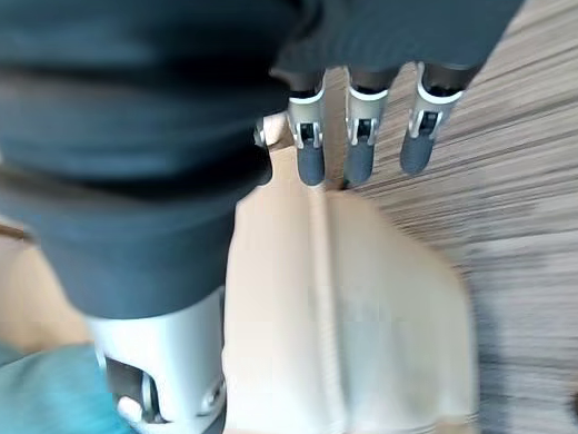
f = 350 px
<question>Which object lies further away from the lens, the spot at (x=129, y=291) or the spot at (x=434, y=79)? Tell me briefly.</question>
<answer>The spot at (x=434, y=79) is farther.</answer>
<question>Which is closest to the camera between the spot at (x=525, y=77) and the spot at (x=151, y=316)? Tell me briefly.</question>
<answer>Looks like the spot at (x=151, y=316).</answer>
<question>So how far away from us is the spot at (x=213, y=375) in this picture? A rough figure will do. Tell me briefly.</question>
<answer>Maybe 8 cm.</answer>
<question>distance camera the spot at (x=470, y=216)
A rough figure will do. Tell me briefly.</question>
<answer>About 71 cm.</answer>
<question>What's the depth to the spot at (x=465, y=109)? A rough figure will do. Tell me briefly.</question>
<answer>The depth is 80 cm.</answer>
